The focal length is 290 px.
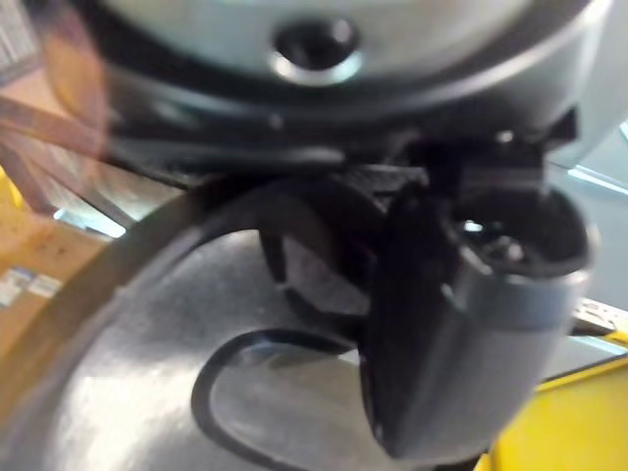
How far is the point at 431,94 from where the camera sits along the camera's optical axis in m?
0.045

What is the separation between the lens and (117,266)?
0.058 metres

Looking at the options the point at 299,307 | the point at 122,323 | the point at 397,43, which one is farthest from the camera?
the point at 299,307

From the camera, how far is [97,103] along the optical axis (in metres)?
0.051

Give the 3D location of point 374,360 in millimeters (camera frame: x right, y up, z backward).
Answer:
(12, -26, -72)

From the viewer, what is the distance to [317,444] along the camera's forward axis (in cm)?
9.9

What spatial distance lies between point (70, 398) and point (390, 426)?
6.9cm

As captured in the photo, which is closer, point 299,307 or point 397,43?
point 397,43

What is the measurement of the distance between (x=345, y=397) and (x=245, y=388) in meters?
0.032

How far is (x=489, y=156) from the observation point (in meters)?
0.048

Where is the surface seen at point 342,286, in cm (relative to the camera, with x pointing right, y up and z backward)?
(0.5, -0.9, -8.0)

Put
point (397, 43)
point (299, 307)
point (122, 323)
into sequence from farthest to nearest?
point (299, 307) → point (122, 323) → point (397, 43)

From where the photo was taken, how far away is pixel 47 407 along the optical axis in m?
0.056

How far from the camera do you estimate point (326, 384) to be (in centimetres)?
9.4

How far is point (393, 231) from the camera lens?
61 mm

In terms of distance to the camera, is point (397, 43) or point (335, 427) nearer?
point (397, 43)

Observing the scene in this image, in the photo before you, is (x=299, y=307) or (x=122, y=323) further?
(x=299, y=307)

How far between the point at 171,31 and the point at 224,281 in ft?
0.162

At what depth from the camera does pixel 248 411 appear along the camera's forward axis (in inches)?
3.60

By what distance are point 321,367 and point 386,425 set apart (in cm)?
2.9

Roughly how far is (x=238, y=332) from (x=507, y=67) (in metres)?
0.081

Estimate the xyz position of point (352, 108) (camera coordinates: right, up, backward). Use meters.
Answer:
(0.004, 0.024, -0.048)

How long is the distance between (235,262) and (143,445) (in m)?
0.057
